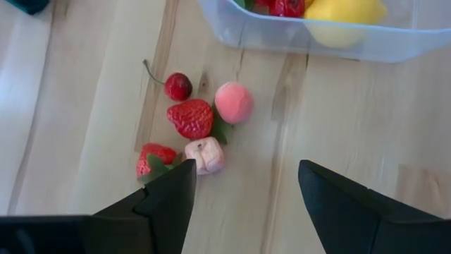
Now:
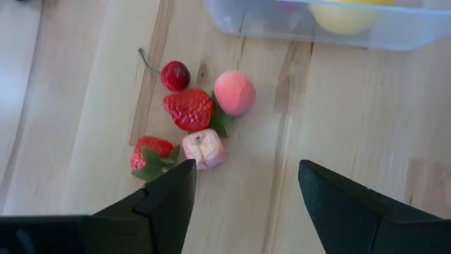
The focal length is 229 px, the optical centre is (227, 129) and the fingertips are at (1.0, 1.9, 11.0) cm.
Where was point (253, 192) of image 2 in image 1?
[251, 195]
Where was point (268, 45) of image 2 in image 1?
[266, 57]
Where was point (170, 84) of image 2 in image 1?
[173, 95]
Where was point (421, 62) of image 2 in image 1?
[409, 73]
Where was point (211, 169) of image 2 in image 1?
[212, 174]
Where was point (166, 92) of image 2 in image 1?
[170, 101]
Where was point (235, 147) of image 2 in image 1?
[234, 153]
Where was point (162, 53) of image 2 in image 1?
[165, 64]
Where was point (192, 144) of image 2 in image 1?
[194, 151]
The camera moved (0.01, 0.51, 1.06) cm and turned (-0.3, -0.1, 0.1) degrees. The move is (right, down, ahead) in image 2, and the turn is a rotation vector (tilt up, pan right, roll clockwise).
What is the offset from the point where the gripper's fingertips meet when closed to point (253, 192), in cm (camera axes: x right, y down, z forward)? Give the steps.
In image 1: (251, 195)
Lens distortion: small
Without the rotation = (251, 195) rotated by (0.3, 0.1, -0.1) degrees = (251, 194)
Shift in x = 251 − 253 = -2 px, too small to triangulate
Depth ≈ 17.7 cm
Right of the camera = (x − centre x) × depth / focal length = (253 − 227) × 17.7 / 229 = 2.0 cm
Down from the camera = (y − centre y) × depth / focal length = (192 − 129) × 17.7 / 229 = 4.9 cm
From the fingertips = (right, down, depth) − fingertips = (2.0, 4.9, 17.7) − (1.0, 1.9, 11.0) = (1.0, 3.0, 6.7) cm
Between the fingers? no
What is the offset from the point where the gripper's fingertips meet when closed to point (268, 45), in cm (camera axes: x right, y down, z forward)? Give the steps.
In image 1: (266, 57)
Lens distortion: small
Without the rotation = (266, 57) rotated by (0.3, 0.1, -0.1) degrees = (266, 56)
Shift in y = 56 − 45 = 11 px
Pixels from centre = 56 − 129 = -73 px
Depth = (focal length × move down − pixels from centre × move ahead) / shift = (229 × 0.51 − (-73) × 1.06) / 11 = (116.79 − (-77.38)) / 11 = 194.17 / 11 = 17.7 cm
Right of the camera = (x − centre x) × depth / focal length = (268 − 227) × 17.7 / 229 = 3.2 cm
Down from the camera = (y − centre y) × depth / focal length = (45 − 129) × 17.7 / 229 = -6.5 cm
From the fingertips = (right, down, depth) − fingertips = (3.2, -6.5, 17.7) − (1.0, 1.9, 11.0) = (2.2, -8.4, 6.7) cm
Between the fingers? no
